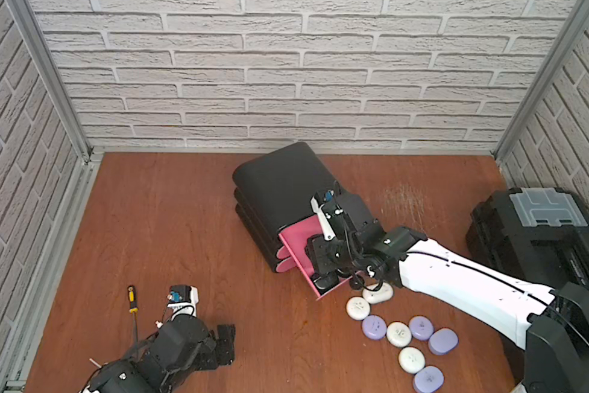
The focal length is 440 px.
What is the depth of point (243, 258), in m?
1.02
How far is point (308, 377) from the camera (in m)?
0.85
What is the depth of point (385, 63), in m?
1.06
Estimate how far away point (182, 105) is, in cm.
115.2
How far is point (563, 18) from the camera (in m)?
0.96
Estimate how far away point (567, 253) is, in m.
0.82
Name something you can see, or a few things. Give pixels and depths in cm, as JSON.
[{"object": "white earphone case", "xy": [411, 360], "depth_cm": 85.3}, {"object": "purple earphone case", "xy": [428, 379], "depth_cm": 82.6}]
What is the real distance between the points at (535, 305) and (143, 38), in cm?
92.2
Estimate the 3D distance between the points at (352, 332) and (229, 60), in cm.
67.8
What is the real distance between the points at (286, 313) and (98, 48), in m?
0.74
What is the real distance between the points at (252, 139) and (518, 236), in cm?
70.4
